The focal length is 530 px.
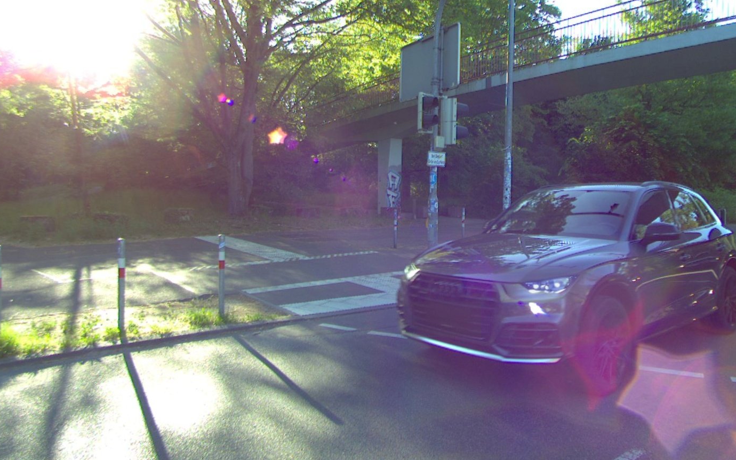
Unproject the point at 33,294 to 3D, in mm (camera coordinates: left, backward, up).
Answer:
(4604, -7389, -851)

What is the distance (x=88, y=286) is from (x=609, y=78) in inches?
661

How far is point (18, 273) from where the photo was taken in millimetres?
8970

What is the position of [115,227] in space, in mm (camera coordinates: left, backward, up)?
(6531, -13767, 86)

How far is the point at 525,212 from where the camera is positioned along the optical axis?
235 inches

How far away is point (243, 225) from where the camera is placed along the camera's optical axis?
17103 mm

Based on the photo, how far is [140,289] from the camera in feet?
25.9

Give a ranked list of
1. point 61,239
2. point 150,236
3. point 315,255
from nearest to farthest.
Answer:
1. point 315,255
2. point 61,239
3. point 150,236

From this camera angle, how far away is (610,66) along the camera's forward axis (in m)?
16.7

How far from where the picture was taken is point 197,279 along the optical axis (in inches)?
337

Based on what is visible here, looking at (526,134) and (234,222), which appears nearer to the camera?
(234,222)

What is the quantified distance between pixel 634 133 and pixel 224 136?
16.4 meters

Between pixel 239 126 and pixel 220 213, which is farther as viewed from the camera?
pixel 220 213

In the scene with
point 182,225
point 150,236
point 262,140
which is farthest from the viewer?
point 262,140

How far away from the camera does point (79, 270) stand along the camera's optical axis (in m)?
9.16

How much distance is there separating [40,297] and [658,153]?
831 inches

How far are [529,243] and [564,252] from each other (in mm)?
404

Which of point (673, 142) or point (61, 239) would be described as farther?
point (673, 142)

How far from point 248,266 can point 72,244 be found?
5.30m

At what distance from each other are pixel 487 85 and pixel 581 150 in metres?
5.55

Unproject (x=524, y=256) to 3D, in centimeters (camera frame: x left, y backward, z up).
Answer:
(-124, -422, -20)

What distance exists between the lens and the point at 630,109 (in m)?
22.8

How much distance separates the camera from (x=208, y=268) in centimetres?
962
